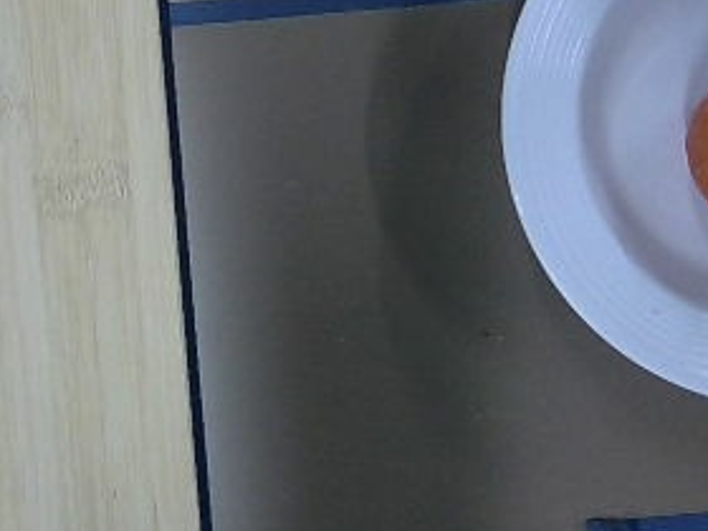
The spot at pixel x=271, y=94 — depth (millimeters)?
Close to 478 millimeters.

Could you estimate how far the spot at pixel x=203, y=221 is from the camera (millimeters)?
Roughly 486 millimeters from the viewpoint.

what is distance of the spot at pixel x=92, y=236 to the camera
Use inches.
I'd say 19 inches.

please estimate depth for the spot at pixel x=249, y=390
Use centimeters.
Approximately 50 centimeters.

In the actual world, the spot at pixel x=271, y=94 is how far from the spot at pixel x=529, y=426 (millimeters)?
That's roughly 180 millimeters.

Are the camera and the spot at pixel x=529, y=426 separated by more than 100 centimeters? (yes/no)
no

